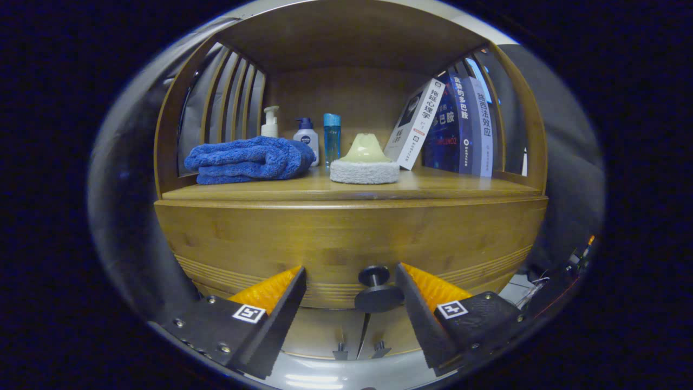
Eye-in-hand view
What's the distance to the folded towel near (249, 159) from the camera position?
Around 17.3 cm
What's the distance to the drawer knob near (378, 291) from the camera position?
Around 11.3 cm
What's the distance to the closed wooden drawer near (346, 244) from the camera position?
Around 13.6 cm
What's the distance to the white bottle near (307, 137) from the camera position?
Around 36.9 cm
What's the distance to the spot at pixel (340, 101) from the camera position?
Around 41.3 cm
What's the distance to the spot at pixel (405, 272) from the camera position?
Around 12.2 cm
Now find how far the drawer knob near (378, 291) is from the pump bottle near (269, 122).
Around 43.6 cm
